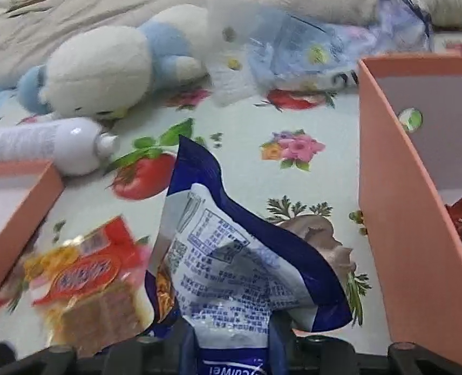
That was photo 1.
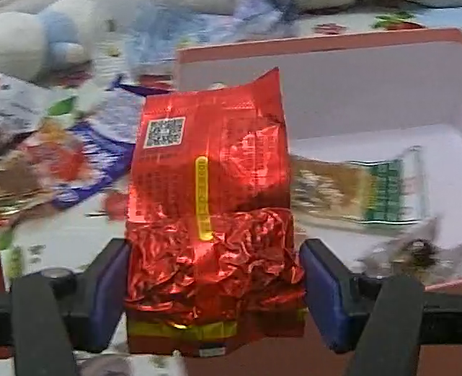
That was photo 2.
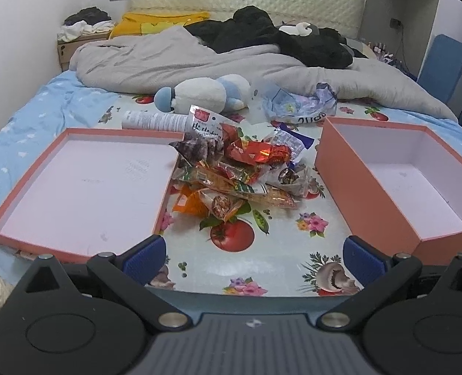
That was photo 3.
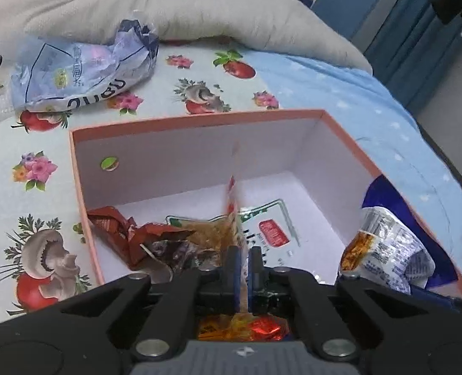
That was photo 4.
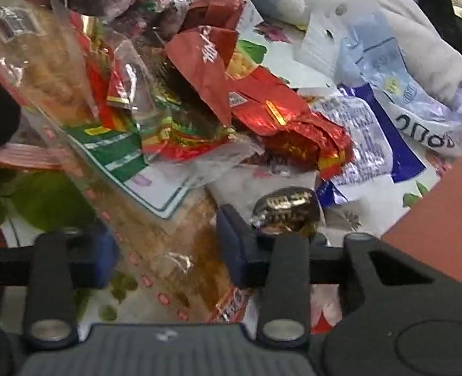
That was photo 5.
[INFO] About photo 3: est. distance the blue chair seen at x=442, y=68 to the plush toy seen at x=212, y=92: 179.8cm
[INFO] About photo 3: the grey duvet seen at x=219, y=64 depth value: 80.9cm
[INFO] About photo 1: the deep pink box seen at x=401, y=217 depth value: 17.8cm
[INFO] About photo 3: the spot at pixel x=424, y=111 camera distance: 86.8cm
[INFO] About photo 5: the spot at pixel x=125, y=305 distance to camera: 14.2cm
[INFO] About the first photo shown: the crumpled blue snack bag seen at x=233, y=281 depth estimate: 13.0cm
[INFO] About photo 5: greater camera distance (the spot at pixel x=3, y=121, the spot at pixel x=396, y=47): The spot at pixel x=396, y=47
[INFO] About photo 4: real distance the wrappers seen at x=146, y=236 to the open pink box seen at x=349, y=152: 24.9cm
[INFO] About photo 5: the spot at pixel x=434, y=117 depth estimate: 43.7cm
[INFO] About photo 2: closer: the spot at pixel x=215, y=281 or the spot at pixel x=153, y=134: The spot at pixel x=215, y=281
